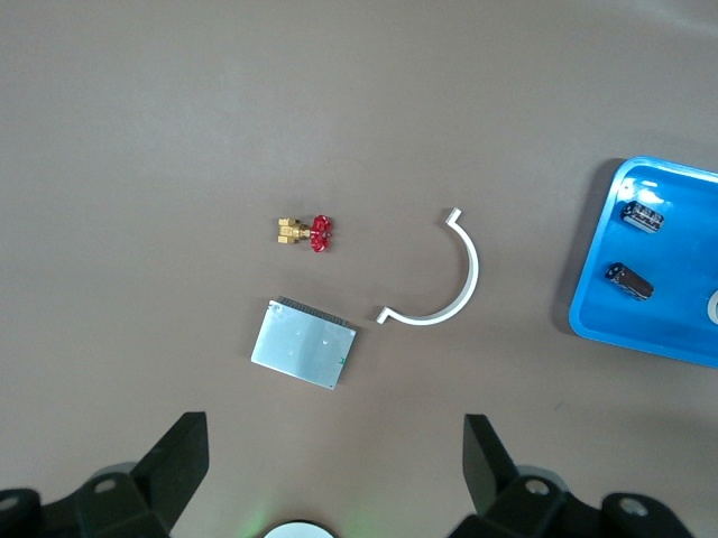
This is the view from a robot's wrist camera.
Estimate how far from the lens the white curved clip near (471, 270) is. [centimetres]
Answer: 62.4
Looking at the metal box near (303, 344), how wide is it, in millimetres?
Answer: 131
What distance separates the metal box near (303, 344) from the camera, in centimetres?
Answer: 62.8
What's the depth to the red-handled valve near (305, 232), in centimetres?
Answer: 61.1
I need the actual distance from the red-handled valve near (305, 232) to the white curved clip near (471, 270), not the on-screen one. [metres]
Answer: 0.242
